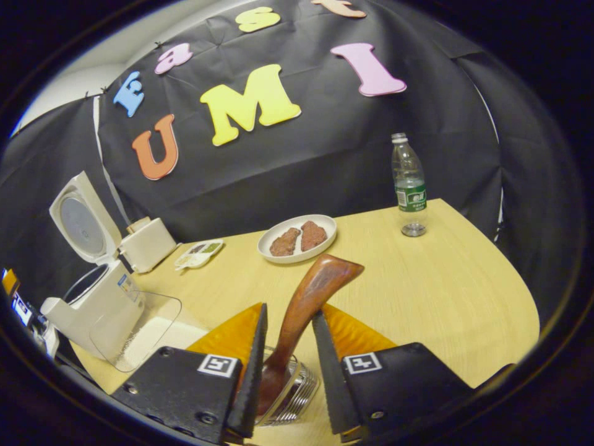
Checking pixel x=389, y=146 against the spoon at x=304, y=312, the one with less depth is the spoon at x=304, y=312.
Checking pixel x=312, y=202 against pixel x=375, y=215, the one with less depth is pixel x=375, y=215.
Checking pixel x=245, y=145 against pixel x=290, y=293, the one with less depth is pixel x=290, y=293.
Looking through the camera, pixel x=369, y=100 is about 48.9 cm away.
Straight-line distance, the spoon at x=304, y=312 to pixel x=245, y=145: 68.6 cm.
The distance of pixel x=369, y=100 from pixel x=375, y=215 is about 43.0 cm.
